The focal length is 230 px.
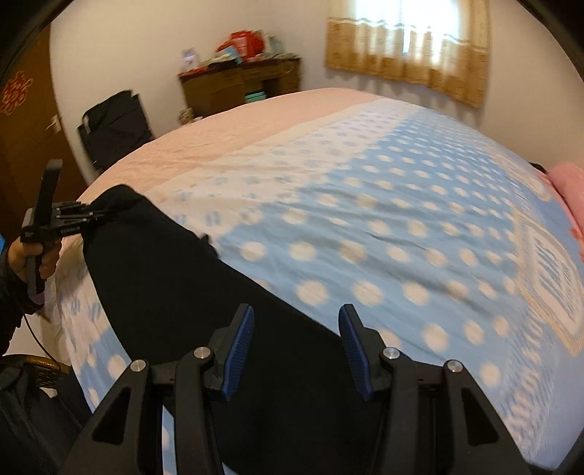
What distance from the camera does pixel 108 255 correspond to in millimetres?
248

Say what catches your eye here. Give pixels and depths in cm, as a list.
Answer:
- bed (383, 227): 28.3 cm
- black pants (204, 311): 20.3 cm

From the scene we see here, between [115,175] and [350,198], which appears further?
[115,175]

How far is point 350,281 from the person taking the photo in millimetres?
230

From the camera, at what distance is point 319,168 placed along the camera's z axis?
1.256ft

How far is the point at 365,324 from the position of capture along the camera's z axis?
0.199 meters

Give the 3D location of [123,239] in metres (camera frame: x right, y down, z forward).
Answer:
(-0.255, -0.019, 0.263)

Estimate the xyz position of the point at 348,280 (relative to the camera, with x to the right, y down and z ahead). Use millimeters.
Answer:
(58, 31, 232)

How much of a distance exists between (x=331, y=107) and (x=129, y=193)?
755 millimetres

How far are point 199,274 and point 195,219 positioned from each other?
0.111 meters

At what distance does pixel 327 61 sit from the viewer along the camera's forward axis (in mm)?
1631

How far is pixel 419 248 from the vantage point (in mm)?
256

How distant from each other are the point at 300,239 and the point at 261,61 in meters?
2.171

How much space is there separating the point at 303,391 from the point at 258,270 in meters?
0.137

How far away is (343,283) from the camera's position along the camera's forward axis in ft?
0.754

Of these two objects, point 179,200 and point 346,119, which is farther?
point 346,119

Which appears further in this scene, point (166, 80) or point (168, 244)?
point (166, 80)

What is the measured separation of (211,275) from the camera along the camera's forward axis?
228mm
